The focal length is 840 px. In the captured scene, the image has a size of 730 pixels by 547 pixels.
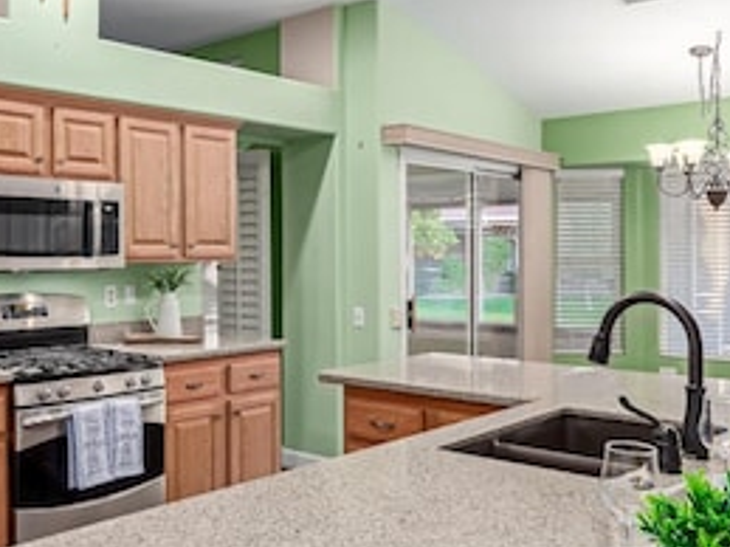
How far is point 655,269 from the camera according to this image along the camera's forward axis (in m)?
6.60

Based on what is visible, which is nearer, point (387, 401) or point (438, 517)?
point (438, 517)

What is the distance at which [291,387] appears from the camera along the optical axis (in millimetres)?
5240

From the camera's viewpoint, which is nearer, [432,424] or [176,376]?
[432,424]

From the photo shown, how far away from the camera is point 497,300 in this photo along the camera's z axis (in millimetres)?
6267

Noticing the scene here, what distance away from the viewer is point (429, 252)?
572 centimetres

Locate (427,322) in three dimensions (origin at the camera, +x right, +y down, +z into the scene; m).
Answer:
(0.37, 0.33, 5.79)

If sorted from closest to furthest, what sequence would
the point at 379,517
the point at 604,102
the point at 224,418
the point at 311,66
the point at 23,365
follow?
the point at 379,517, the point at 23,365, the point at 224,418, the point at 311,66, the point at 604,102

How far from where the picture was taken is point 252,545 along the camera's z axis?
4.57 ft

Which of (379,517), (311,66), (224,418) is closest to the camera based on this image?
(379,517)

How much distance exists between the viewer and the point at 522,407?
2712 millimetres

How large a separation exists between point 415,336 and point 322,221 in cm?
110

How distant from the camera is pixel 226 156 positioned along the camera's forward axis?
4.55m

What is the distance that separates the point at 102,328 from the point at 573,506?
3.15 metres

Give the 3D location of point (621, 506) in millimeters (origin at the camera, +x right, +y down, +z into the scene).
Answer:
(340, 320, 1260)

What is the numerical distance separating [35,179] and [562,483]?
2.60 m

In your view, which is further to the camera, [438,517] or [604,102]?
[604,102]

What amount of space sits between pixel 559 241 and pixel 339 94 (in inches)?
97.7

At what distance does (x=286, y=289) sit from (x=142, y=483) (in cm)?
198

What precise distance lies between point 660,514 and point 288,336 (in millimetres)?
4251

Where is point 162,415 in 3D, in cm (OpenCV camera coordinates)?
(-92, 64, 369)

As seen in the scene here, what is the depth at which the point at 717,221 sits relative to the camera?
20.9 feet

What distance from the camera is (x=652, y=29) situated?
5287 millimetres
